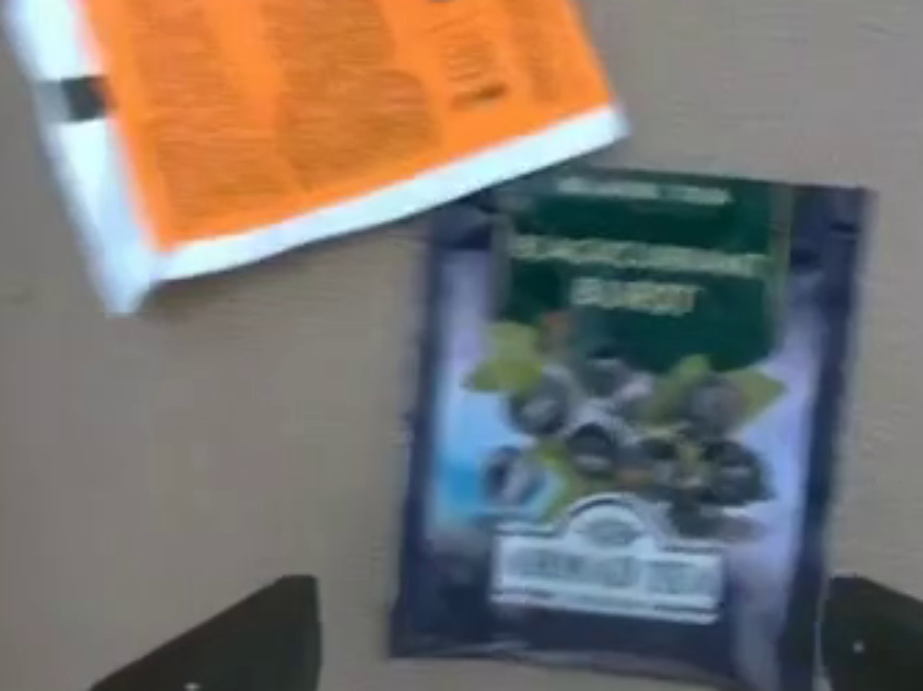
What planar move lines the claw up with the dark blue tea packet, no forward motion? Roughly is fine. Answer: Right: 9 millimeters / up: 12 millimeters
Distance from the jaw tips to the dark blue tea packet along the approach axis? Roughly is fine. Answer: About 29 millimeters
